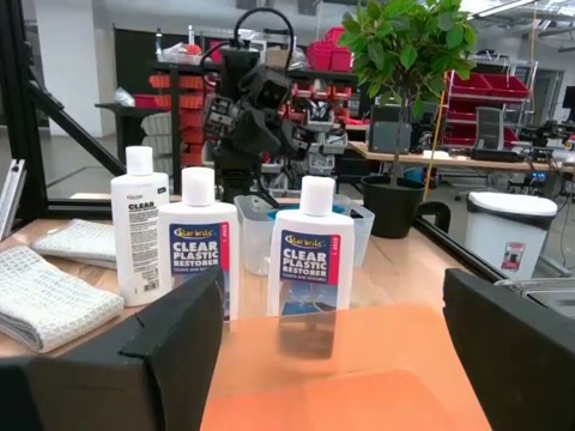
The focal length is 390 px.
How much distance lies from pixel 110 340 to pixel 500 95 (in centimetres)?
558.9

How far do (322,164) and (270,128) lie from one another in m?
1.830

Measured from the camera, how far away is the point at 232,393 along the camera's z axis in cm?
32.5

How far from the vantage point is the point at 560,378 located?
2.51 inches

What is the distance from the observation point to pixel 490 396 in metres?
0.083

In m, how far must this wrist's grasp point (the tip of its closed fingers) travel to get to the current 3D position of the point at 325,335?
0.242

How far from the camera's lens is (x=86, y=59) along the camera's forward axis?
15.945 ft

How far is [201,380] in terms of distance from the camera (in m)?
0.087

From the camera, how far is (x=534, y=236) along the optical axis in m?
2.045

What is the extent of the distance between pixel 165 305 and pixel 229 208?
25.3 centimetres

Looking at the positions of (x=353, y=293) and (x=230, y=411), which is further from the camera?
(x=353, y=293)

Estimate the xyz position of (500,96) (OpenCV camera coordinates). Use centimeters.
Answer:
(265.3, -148.5, 472.8)

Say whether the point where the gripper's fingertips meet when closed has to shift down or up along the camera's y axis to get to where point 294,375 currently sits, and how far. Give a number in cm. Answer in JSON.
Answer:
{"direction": "down", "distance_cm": 12.1}

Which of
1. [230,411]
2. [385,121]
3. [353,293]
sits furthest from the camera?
[385,121]

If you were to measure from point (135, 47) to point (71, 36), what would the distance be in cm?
87.1

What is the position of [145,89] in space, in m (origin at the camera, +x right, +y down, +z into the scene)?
(-1.717, -1.530, 4.748)

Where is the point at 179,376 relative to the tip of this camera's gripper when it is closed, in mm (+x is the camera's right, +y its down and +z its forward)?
(-35, 11, -34)

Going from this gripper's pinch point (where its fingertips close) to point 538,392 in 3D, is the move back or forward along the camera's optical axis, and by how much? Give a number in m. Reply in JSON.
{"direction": "back", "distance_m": 0.040}

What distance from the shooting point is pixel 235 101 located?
0.609 meters

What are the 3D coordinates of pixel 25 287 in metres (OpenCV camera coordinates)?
(-0.290, 0.081, 0.435)

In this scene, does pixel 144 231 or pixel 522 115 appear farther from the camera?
pixel 522 115

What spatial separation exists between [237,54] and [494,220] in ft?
6.250

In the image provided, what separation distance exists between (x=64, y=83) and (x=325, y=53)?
4040mm

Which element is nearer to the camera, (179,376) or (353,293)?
(179,376)

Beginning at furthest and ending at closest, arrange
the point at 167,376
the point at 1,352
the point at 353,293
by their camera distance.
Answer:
the point at 353,293 → the point at 1,352 → the point at 167,376

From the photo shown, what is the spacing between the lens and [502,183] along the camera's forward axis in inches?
142.84

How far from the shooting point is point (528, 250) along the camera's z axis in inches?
81.69
